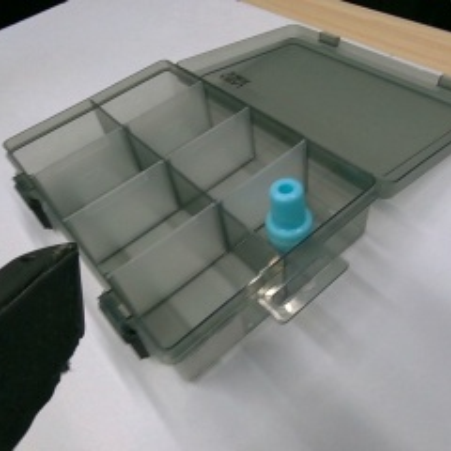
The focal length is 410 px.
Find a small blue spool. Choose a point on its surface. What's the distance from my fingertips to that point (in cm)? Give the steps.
Where the fingertips would meet: pixel (272, 249), depth ~ 11.2 cm
Small blue spool: pixel (288, 218), depth ~ 21.1 cm
Ahead = object depth - fingertip depth = 21.1 - 11.2 = 9.9 cm
Right of the fingertips ~ 1.6 cm
Down from the fingertips ~ -1.0 cm
Total distance = sqrt(ahead**2 + right**2 + down**2) = sqrt(9.9**2 + 1.6**2 + (-1.0)**2) = 10.1 cm
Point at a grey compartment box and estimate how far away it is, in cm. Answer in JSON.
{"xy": [194, 258], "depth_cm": 21.7}
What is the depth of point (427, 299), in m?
0.202
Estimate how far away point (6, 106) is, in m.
0.379
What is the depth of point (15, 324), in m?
0.064
